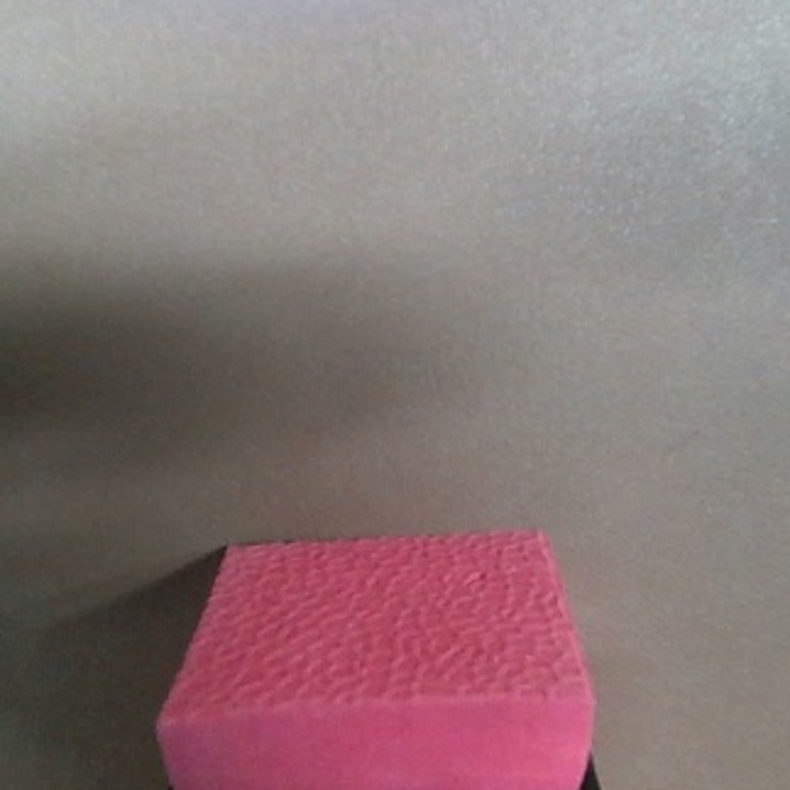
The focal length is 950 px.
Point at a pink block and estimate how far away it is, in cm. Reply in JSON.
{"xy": [377, 722], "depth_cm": 12.0}
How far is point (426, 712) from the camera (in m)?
0.120
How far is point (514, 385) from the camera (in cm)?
17.5
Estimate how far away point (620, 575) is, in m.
0.185
